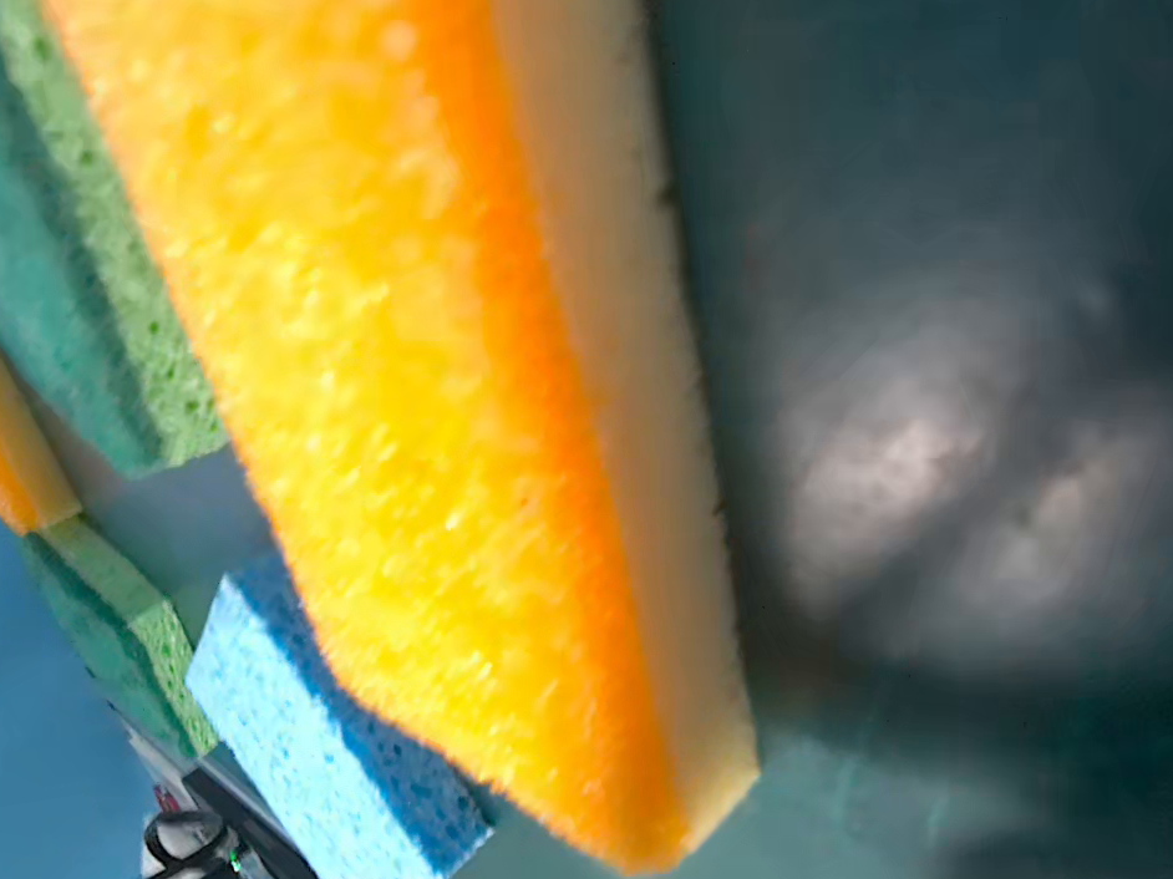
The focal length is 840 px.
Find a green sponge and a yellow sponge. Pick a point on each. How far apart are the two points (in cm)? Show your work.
Green sponge: at (120, 621), depth ≈ 29.6 cm
Yellow sponge: at (344, 4), depth ≈ 6.0 cm
Difference in the image plane ≈ 18.5 cm
Depth difference = 29.6 - 6.0 = 23.6 cm
Distance = sqrt(difference in the image plane^2 + depth difference^2) = sqrt(18.5^2 + 23.6^2) = 30.0 cm
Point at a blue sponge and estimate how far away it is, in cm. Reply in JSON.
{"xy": [369, 798], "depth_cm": 18.0}
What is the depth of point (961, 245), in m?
0.062
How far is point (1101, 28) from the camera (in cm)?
5.1
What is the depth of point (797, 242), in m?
0.070
